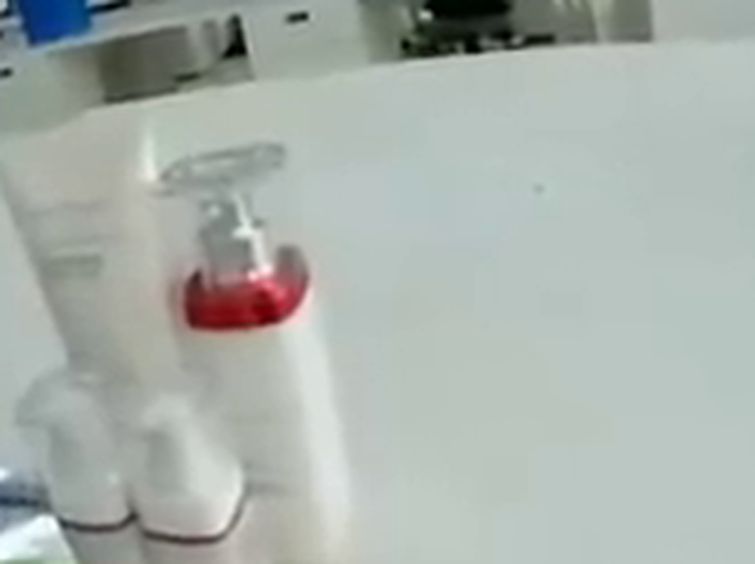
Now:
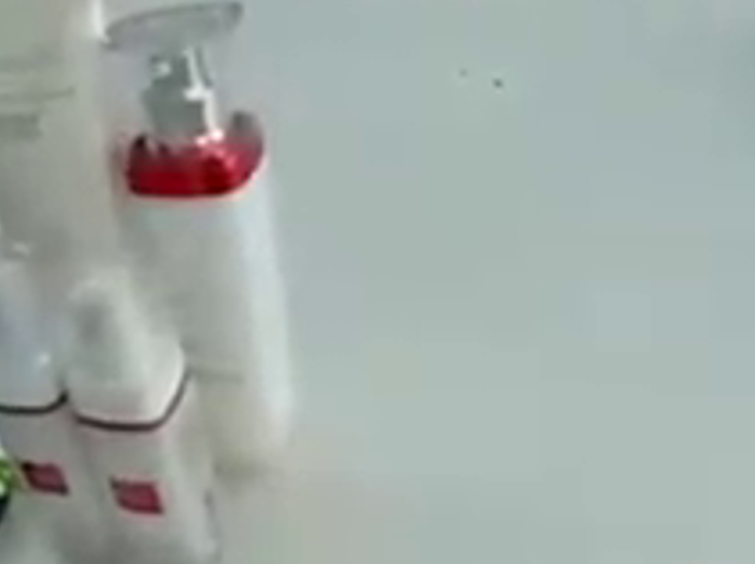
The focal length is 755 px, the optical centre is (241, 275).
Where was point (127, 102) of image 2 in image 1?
[182, 242]
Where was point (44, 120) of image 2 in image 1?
[106, 260]
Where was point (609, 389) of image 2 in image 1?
[653, 477]
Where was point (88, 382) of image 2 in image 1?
[154, 499]
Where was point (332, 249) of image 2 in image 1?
[384, 364]
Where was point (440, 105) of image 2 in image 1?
[483, 215]
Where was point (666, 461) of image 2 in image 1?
[710, 540]
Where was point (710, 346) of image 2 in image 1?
[750, 425]
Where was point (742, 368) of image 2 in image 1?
out of view
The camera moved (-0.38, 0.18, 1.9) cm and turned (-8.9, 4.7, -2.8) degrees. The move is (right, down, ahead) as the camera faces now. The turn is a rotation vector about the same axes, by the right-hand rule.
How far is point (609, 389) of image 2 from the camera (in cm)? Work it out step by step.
Match in image 1: (653, 477)
Lens distortion: too large to triangulate
Depth ≈ 28.4 cm
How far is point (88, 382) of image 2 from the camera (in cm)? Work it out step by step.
Match in image 1: (154, 499)
Lens distortion: too large to triangulate
Depth ≈ 19.3 cm
